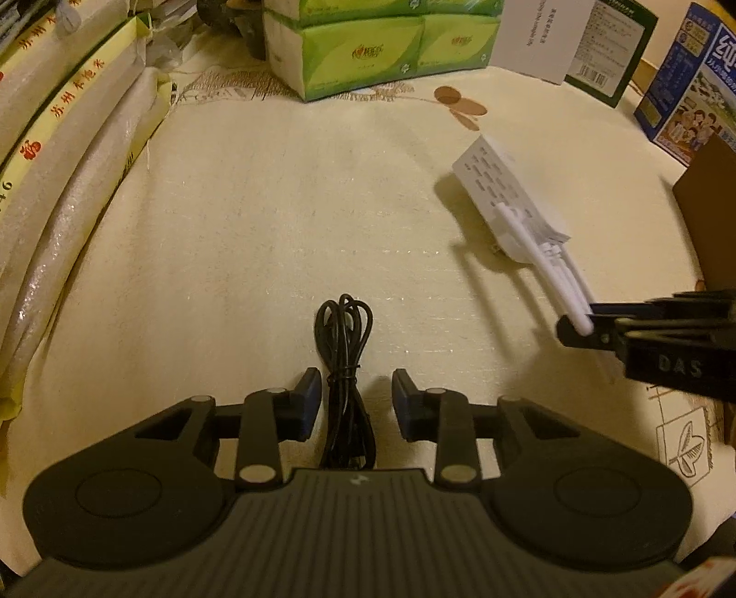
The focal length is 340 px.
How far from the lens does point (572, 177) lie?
27.5cm

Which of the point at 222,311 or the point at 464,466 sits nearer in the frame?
the point at 464,466

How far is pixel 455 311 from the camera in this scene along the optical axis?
7.88 inches

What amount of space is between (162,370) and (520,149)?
34.6 cm

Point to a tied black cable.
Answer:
[343, 350]

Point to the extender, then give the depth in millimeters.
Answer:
(497, 193), 191 millimeters

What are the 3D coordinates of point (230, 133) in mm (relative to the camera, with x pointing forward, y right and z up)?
(268, -114, 142)

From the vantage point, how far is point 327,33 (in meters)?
0.236

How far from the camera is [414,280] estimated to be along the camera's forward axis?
0.683 ft

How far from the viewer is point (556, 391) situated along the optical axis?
17.8 cm

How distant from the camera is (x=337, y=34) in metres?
0.240

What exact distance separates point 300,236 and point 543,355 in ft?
0.566

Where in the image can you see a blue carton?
(690,83)

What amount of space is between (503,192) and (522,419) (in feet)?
0.497

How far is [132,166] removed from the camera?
0.249m

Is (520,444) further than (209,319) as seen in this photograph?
No

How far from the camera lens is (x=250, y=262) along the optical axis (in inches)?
8.17

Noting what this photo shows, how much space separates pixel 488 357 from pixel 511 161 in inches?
4.96

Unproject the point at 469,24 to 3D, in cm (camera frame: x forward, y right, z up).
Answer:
(28.9, 12.8, 30.8)

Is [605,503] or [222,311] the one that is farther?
[222,311]
